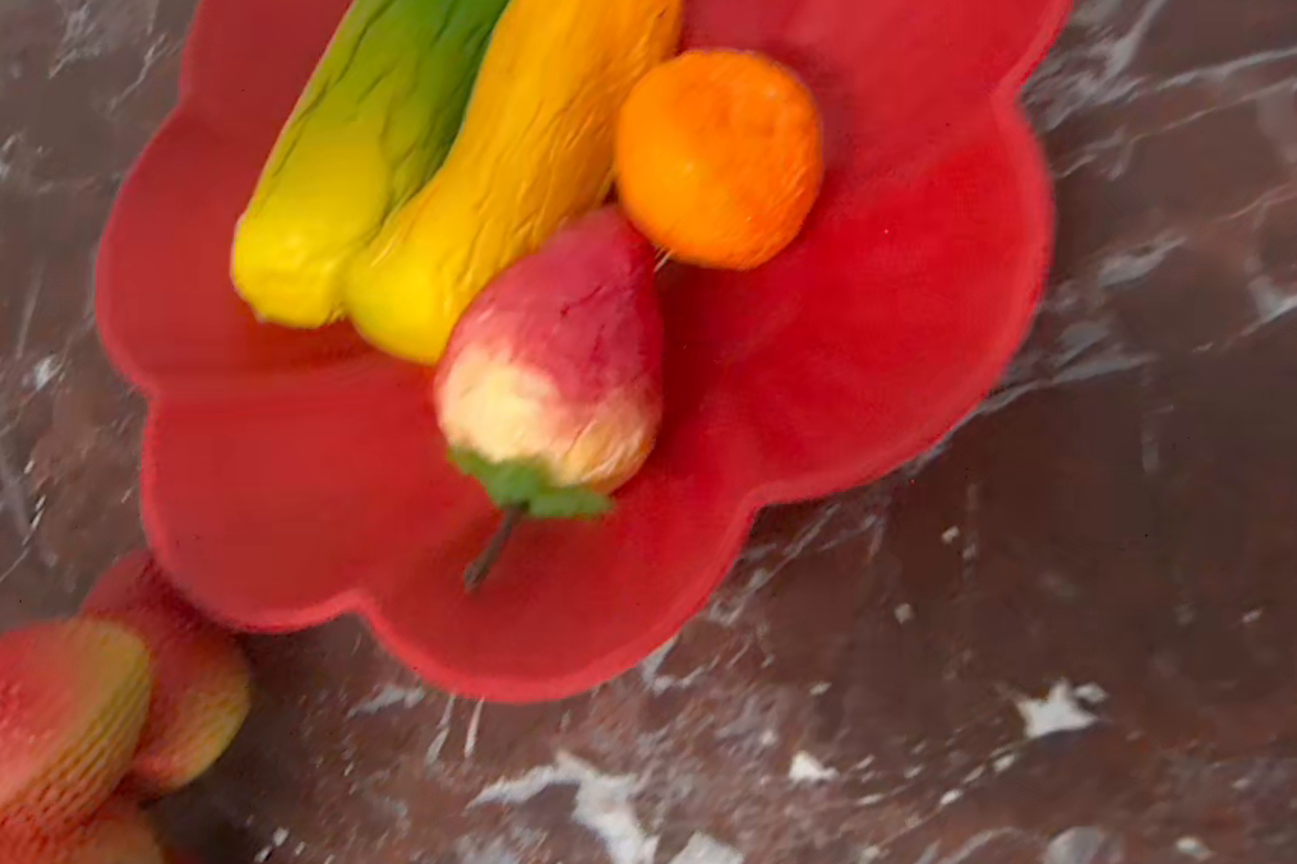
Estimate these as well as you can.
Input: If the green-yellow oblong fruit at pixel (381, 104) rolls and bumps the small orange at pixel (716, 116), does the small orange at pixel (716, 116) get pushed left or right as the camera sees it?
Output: Right
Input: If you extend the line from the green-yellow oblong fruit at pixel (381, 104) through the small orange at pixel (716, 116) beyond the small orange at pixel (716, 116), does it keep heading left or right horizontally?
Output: Right
